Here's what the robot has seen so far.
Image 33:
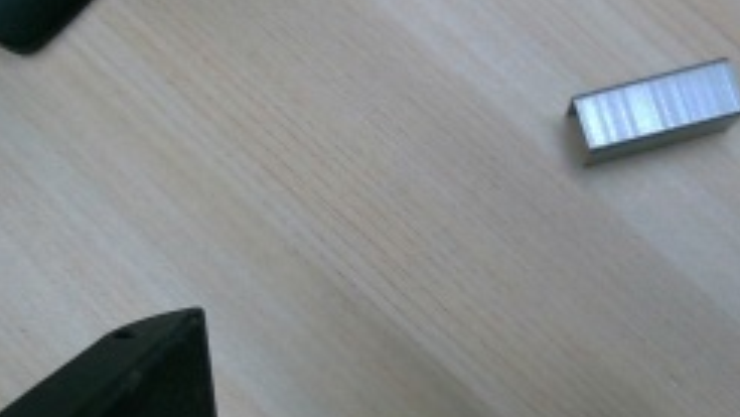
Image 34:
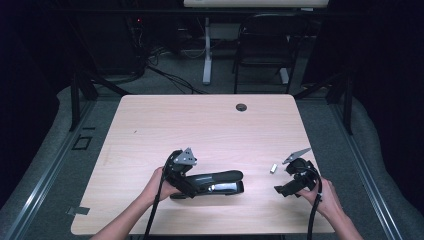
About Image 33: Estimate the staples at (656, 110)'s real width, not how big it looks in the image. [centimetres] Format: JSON {"value_cm": 1.4}
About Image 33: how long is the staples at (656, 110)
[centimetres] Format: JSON {"value_cm": 3.3}
